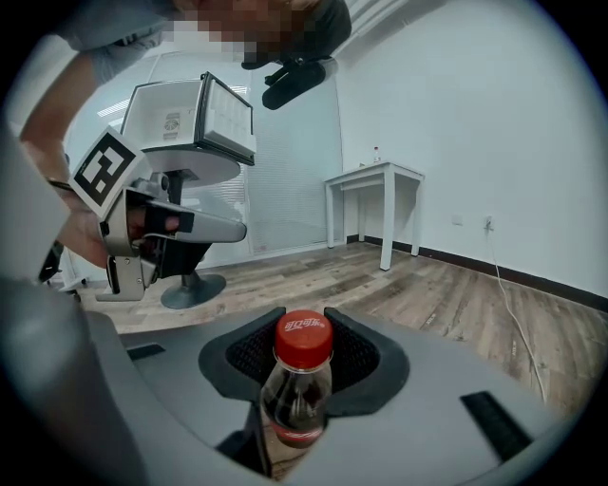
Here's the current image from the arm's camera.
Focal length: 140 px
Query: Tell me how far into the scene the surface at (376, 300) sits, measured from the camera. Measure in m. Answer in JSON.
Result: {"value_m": 0.628}
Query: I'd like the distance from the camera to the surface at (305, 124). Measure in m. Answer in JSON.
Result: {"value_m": 1.289}
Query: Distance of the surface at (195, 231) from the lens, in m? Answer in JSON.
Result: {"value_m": 0.117}
